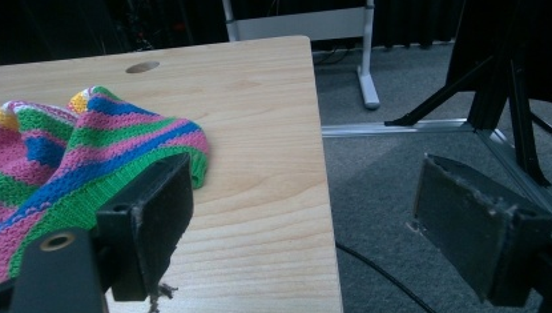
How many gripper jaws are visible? Two
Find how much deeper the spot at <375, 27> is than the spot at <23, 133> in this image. approximately 176.5 centimetres
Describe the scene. A crumpled, striped knitted item in pink, green, blue and other colors lies on a light wooden table. Dark gripper jaws are in the foreground, one over the table and one over the grey floor. Behind the table are a pale metal stand and a dark backdrop.
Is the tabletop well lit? Yes, the tabletop is lit clearly enough to see its wood grain.
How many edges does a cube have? A cube has 12 edges.
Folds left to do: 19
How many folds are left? 19 folds
